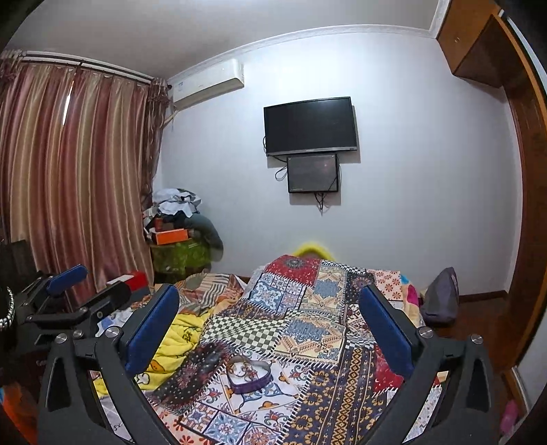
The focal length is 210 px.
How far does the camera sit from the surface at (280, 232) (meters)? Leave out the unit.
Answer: 1.80
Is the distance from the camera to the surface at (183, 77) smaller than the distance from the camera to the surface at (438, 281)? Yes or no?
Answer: No
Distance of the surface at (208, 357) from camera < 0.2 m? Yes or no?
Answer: No
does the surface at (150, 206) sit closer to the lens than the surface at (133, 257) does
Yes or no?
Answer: No
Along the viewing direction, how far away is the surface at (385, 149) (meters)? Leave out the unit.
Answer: 1.39
